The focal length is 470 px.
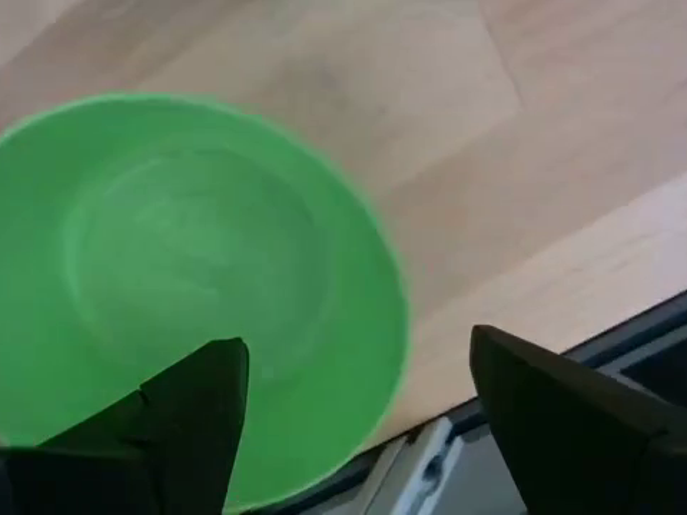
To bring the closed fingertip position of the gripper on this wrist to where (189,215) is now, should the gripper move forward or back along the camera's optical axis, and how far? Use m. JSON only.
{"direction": "forward", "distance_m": 0.035}

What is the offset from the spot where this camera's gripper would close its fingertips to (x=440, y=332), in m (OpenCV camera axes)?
(0.033, 0.008, 0.067)

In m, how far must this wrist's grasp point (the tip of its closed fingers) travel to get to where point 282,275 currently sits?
0.06

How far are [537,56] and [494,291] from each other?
0.08 metres

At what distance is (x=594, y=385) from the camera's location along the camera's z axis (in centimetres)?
7.6

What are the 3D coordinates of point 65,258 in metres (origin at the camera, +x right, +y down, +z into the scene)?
(-0.089, 0.000, 0.141)

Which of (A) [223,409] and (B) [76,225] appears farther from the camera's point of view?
(B) [76,225]

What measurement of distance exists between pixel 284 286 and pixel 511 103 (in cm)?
9.3

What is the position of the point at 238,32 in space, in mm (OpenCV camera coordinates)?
(-30, -65, 131)

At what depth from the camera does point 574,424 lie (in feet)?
0.24

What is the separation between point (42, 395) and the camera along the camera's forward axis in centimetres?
12.8

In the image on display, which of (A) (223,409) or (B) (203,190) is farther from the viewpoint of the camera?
(B) (203,190)

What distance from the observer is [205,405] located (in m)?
0.07

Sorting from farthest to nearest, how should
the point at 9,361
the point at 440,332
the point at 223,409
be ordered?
1. the point at 440,332
2. the point at 9,361
3. the point at 223,409

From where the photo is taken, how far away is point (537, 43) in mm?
138

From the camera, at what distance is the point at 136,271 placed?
15.2 cm

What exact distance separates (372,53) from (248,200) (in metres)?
0.06

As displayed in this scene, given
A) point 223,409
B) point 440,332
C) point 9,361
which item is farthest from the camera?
point 440,332

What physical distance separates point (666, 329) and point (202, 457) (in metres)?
0.17

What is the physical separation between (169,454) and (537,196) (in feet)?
0.45

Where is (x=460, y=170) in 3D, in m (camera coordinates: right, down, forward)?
(0.037, -0.028, 0.151)

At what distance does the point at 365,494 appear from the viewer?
18.9 cm

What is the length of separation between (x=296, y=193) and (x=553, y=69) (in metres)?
0.09

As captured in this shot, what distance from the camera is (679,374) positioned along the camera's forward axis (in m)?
0.18

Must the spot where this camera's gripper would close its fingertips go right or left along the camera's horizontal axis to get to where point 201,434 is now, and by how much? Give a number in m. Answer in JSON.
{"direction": "left", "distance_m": 0.026}

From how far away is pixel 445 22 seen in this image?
134 millimetres
